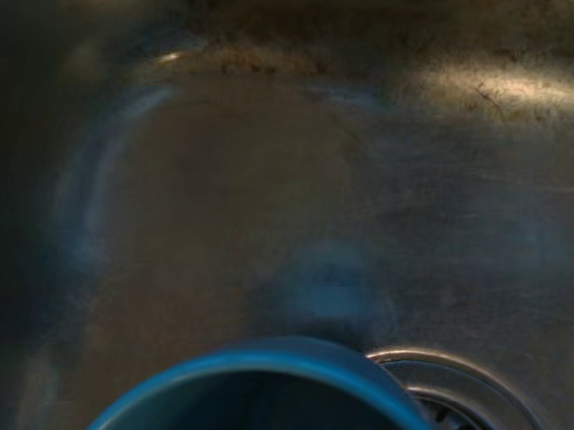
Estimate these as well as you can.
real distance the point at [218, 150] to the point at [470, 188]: 9.1 cm
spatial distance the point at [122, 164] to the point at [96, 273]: 4.3 cm
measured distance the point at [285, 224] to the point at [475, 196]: 6.7 cm
